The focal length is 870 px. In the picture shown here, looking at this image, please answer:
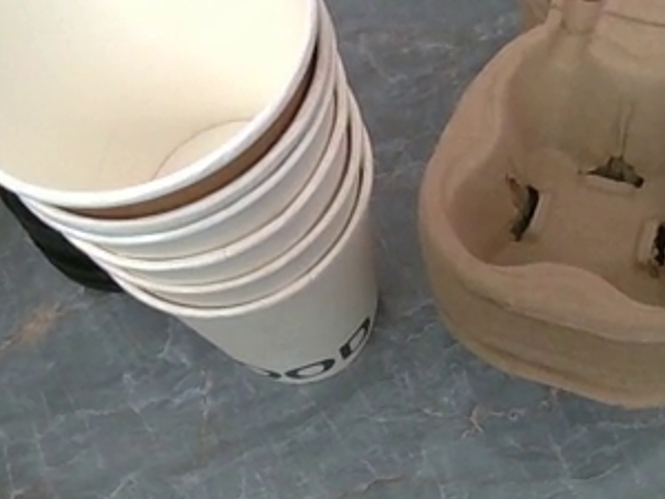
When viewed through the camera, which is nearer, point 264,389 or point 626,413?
point 626,413

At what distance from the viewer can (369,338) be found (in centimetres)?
34.9

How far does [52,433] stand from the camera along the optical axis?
35.5 centimetres

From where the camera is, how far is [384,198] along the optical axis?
376 mm

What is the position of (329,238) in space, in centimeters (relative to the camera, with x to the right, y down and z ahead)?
(-0.1, -0.3, 23.5)

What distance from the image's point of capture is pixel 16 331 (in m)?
0.379

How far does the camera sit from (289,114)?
0.190 meters

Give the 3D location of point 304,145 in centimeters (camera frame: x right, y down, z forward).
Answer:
(-0.6, -2.4, 19.9)

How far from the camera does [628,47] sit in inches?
10.89

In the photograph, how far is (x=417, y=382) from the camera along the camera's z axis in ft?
1.108

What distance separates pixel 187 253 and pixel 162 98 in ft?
0.250

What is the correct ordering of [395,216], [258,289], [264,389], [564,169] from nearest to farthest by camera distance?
[258,289] → [564,169] → [264,389] → [395,216]

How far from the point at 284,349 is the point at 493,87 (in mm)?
109

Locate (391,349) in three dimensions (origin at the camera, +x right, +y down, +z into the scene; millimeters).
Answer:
(24, 40, 346)

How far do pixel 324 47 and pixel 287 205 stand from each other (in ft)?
0.125

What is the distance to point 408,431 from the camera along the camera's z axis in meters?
0.330

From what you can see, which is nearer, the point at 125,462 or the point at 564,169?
the point at 564,169

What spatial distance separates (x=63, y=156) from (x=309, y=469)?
0.522 feet

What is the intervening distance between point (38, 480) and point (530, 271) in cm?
22.1

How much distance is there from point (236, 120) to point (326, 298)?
0.218 feet

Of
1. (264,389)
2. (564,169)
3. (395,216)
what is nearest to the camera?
(564,169)

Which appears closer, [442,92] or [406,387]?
[406,387]

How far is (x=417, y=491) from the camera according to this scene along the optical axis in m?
0.320
